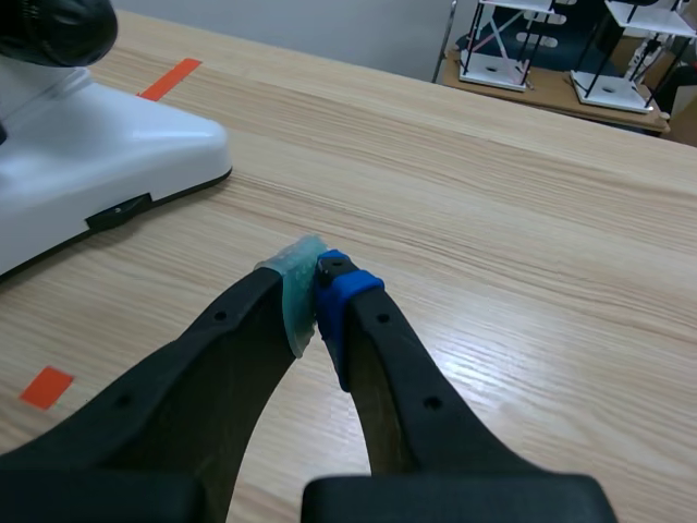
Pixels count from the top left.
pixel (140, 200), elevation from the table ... 0.9 inches
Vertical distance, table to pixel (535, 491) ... 7.2 inches
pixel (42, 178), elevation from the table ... 2.2 inches
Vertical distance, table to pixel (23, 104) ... 3.0 inches
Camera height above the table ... 9.1 inches
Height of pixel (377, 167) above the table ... 0.0 inches
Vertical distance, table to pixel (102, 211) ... 1.0 inches
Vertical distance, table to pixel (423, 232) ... 0.0 inches
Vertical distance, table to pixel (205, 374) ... 6.1 inches
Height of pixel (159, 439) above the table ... 6.3 inches
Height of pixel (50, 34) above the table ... 4.9 inches
